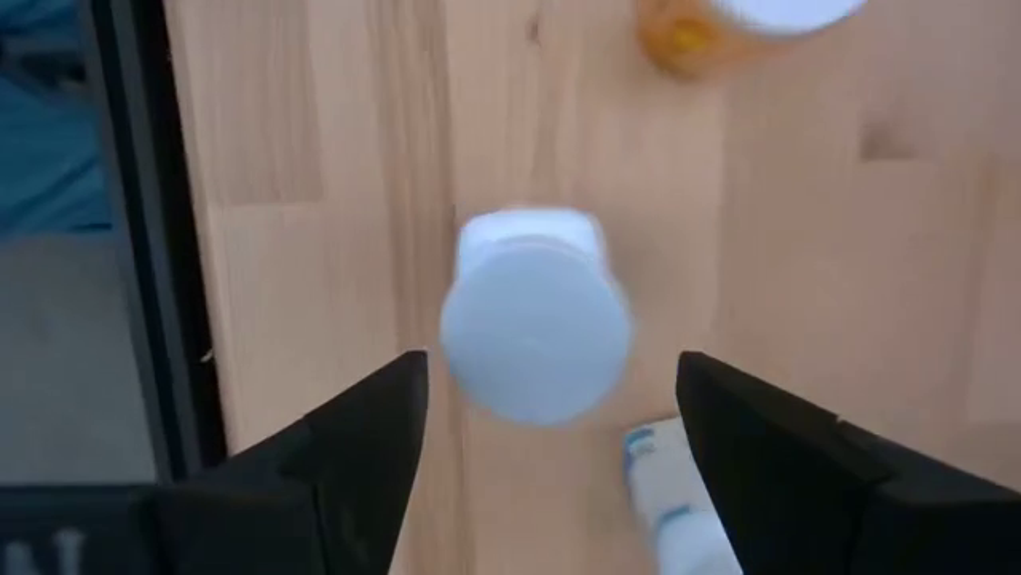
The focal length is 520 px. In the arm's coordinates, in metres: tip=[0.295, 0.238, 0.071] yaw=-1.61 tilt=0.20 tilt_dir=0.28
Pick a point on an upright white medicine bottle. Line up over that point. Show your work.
Upright white medicine bottle: at (535, 339)
Spot straight below the gripper: (558, 379)
Gap right in the image ≈ -0.004 m
Gap up in the image ≈ 0.010 m
Image right, in the arm's axes = (cos(yaw), sin(yaw)) = (cos(-1.61), sin(-1.61)) = (-0.039, -0.999)
Image up, in the arm's axes = (-sin(yaw), cos(yaw)) = (0.999, -0.039)
Move = gap right · image right + gap up · image up = -0.004 · (-0.039, -0.999) + 0.010 · (0.999, -0.039) = (0.010, 0.004) m
Target = tip + move = (0.295, 0.238) + (0.010, 0.004) = (0.305, 0.242) m
Distance to move = √(0.010² + 0.004²) = 0.011 m
Lined up to begin with (within 0.02 m)? 0.011 < 0.02, so yes
